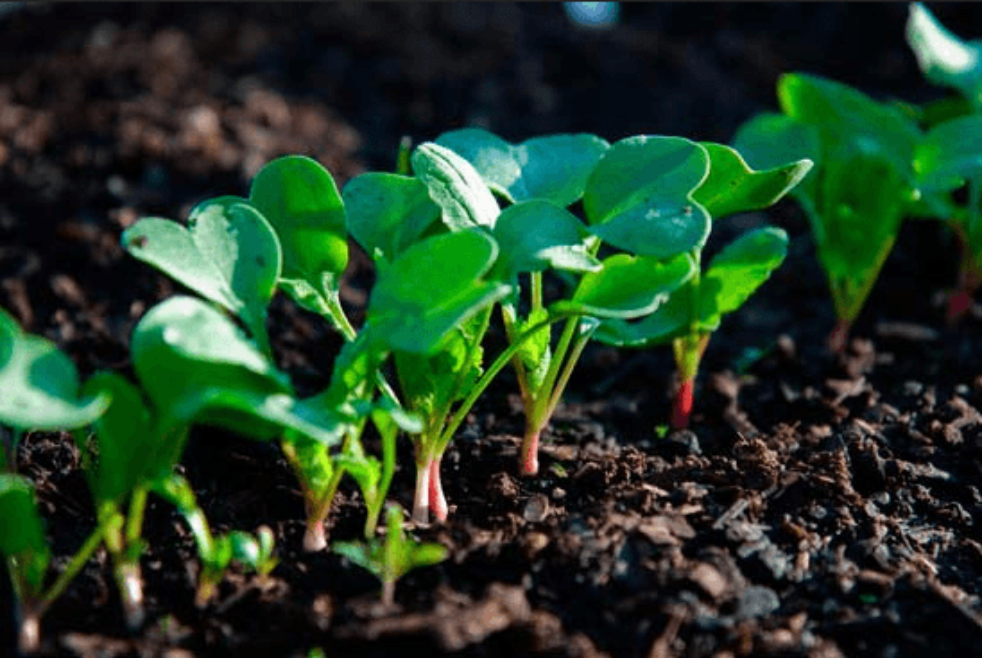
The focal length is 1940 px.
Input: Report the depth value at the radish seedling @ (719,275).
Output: 32.0 centimeters, roughly.
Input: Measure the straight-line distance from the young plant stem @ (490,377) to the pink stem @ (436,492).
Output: Best guess: 2.1 centimeters.
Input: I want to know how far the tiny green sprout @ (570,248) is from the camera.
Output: It's about 28.7 centimeters away.
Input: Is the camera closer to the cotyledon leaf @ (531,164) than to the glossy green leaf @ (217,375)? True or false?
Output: False
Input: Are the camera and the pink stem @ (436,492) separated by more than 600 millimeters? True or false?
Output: False
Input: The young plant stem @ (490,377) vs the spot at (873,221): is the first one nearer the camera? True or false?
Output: True
